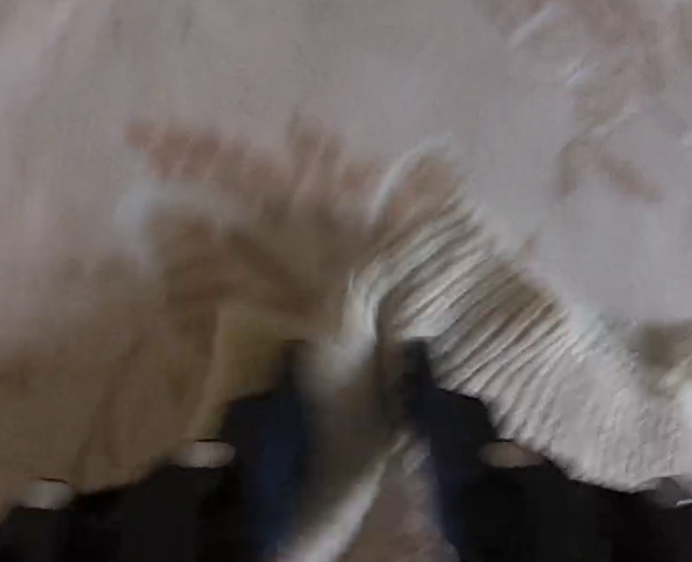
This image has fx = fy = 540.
[request] Is the spot at pixel column 255, row 357 located more distant from the camera compared to the spot at pixel column 552, row 254? Answer yes or no.
[reply] no
[request] Is the spot at pixel column 483, row 415 nearer to the camera than the spot at pixel column 605, row 182, or the other way round?
[reply] the spot at pixel column 483, row 415
[request] What's the distance from my viewpoint to the spot at pixel column 73, row 387? Roughly is fine.
[reply] roughly 13 cm
[request] Need to know if the spot at pixel column 584, row 243 is further from the camera than the spot at pixel column 686, row 22. Answer yes or no.
[reply] no
